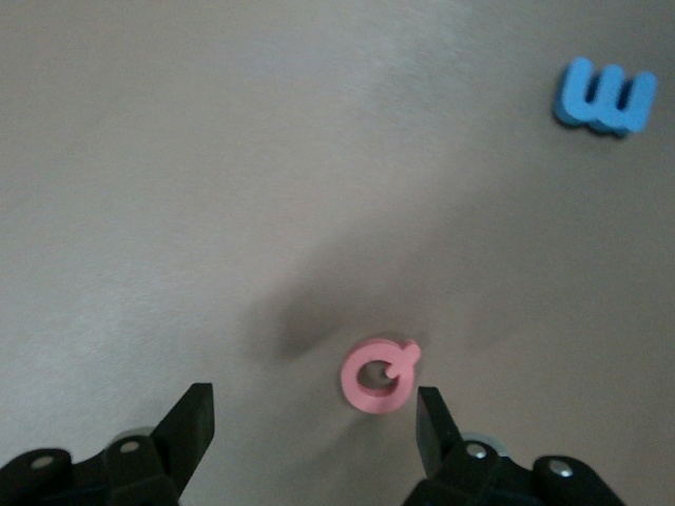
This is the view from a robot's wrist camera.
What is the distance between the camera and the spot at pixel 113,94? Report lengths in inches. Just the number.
6.7
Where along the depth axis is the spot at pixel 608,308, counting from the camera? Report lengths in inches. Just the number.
7.3
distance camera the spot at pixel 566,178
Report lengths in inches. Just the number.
7.0
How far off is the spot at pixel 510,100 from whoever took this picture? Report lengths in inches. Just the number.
6.9
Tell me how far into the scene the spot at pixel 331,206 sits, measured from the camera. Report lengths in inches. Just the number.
7.0
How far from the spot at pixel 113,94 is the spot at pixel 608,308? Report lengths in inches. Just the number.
9.3
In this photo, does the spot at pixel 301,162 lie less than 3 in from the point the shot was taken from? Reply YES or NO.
NO.
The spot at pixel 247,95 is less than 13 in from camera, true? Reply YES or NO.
YES.
